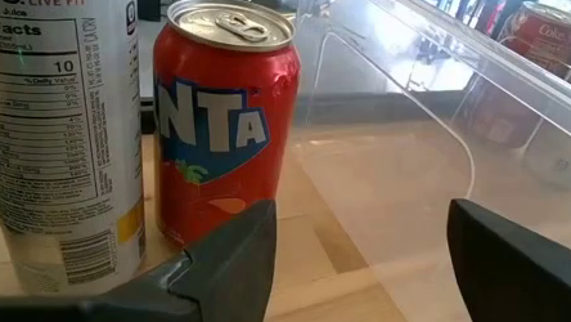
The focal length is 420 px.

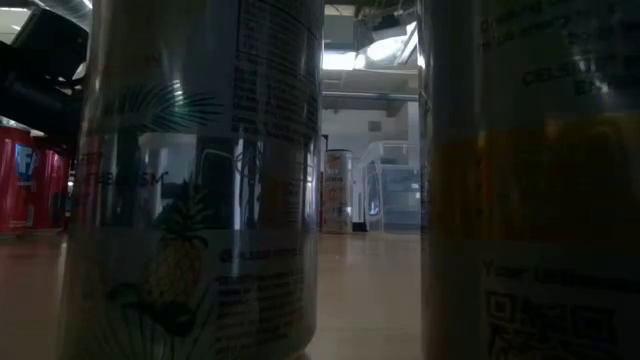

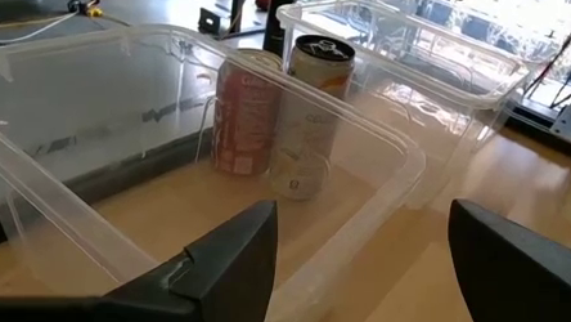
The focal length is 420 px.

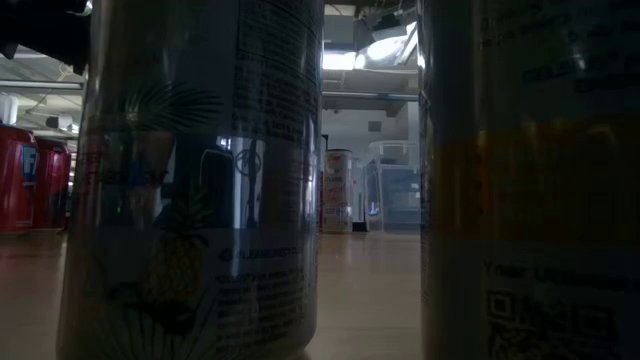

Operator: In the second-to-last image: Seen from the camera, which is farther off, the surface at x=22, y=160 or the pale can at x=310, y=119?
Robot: the pale can at x=310, y=119
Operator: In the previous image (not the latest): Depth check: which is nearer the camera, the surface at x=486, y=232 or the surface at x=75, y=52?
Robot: the surface at x=486, y=232
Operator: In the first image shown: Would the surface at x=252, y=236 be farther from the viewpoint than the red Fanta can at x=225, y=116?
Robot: no
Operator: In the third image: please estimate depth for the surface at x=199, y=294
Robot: 0.062 m
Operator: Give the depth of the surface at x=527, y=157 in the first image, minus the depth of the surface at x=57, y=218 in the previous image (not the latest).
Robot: -0.038 m
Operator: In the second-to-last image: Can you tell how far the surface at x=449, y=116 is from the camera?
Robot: 0.372 m
